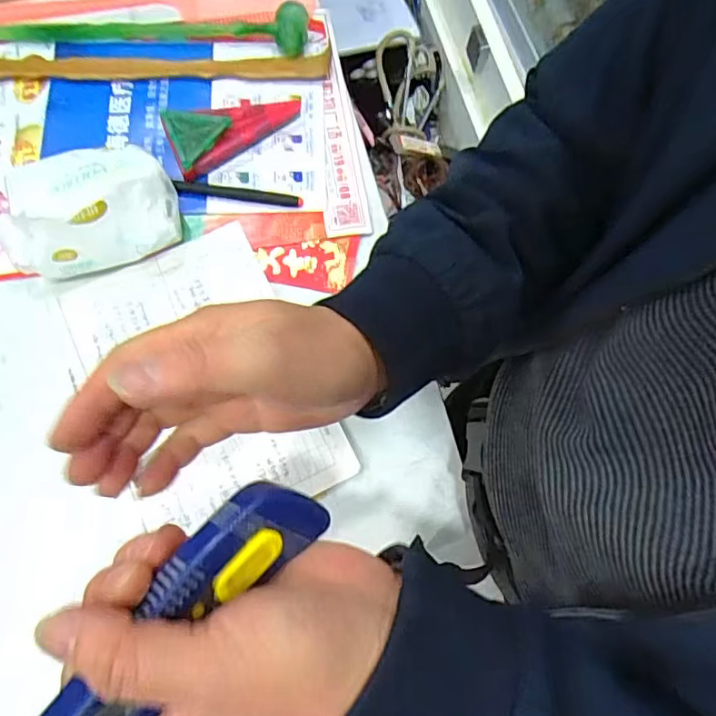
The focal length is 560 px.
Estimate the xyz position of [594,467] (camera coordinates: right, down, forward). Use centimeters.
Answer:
(10.6, 5.0, 25.7)

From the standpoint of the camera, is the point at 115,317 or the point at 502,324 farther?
the point at 115,317

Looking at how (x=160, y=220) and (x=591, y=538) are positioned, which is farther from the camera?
(x=160, y=220)

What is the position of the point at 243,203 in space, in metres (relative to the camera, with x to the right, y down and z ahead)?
(-0.111, -0.148, 0.533)

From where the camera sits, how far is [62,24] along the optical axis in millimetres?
562

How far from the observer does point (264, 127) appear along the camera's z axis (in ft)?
1.80

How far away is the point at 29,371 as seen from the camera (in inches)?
18.87

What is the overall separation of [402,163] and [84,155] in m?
0.39

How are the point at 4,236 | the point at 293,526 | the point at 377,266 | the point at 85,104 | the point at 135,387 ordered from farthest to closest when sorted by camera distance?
the point at 85,104 > the point at 4,236 > the point at 377,266 > the point at 293,526 > the point at 135,387

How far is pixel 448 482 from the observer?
483mm

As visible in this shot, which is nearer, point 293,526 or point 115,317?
point 293,526

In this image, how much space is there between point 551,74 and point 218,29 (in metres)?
0.40

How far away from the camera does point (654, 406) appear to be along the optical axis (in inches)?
9.45

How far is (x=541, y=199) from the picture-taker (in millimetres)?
290

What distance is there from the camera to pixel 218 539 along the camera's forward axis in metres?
0.21

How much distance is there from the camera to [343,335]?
24.7 cm

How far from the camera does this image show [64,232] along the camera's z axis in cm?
45.7

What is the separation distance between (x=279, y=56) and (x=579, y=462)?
0.52m

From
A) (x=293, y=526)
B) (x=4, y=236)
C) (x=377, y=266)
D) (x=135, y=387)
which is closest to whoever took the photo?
(x=135, y=387)

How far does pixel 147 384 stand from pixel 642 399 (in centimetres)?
20.4

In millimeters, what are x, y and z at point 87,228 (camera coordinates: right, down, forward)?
(-229, -109, 461)

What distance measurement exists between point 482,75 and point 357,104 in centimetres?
16.2

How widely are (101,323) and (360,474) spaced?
10.52 inches
